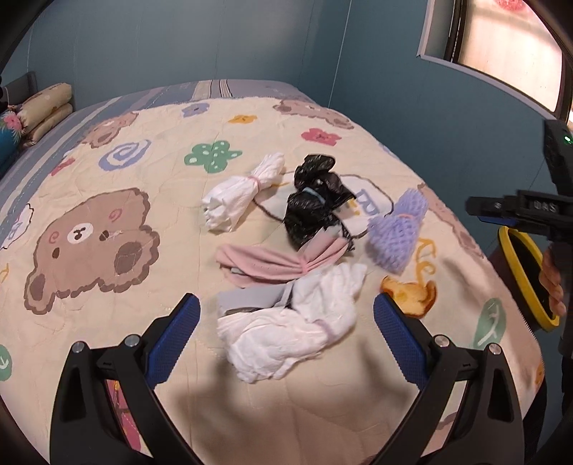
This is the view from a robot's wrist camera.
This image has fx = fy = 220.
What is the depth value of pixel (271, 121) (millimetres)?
450 millimetres
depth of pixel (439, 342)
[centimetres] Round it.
6 centimetres
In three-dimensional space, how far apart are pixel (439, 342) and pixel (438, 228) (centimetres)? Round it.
27 centimetres
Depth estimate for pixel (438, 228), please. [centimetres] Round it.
27 centimetres
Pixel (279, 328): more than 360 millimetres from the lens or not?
nope
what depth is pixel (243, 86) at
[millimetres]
1002 millimetres
